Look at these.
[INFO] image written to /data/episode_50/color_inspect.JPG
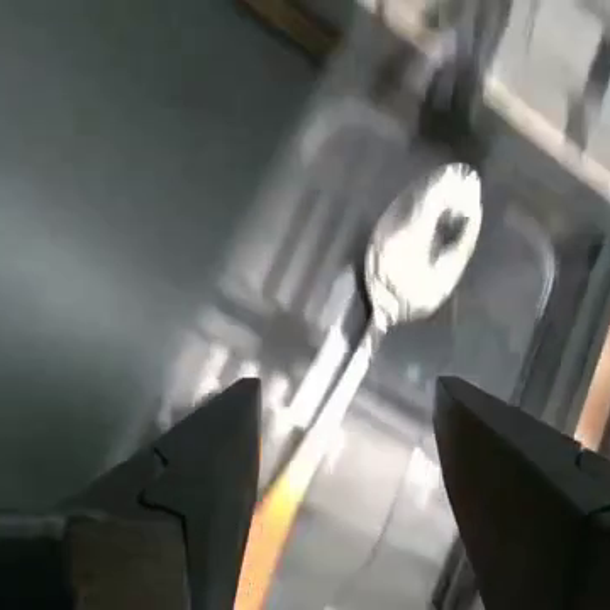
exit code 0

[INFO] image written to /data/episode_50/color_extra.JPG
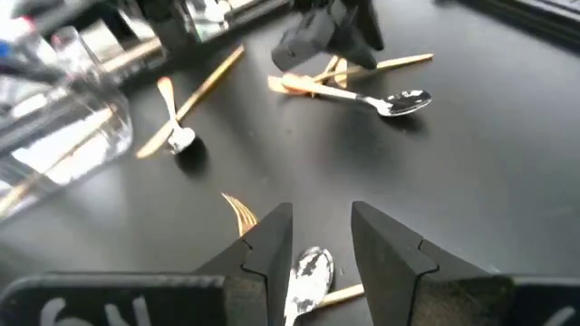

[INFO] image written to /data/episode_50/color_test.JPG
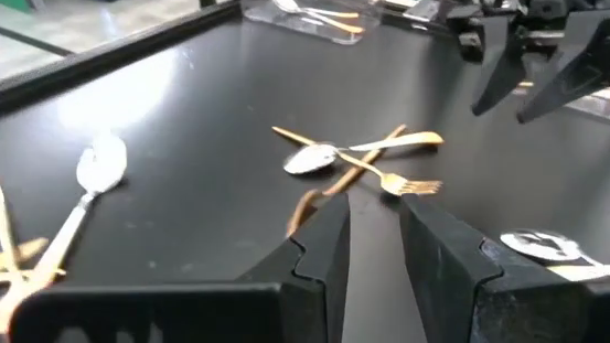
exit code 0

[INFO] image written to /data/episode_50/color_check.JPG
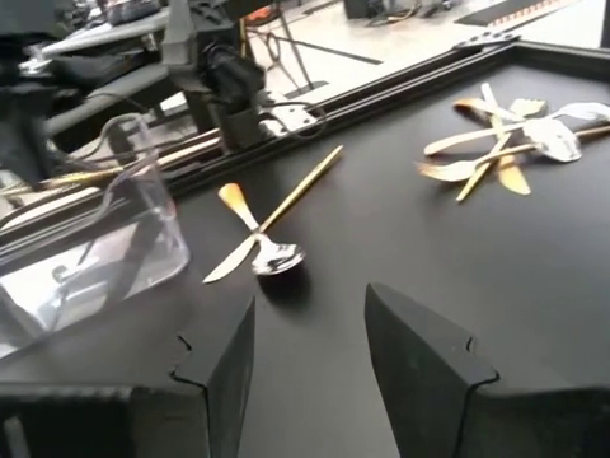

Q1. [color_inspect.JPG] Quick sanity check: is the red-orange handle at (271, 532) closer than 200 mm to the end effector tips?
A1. Yes.

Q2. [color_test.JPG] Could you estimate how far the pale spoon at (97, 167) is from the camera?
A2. Estimated at 307 mm.

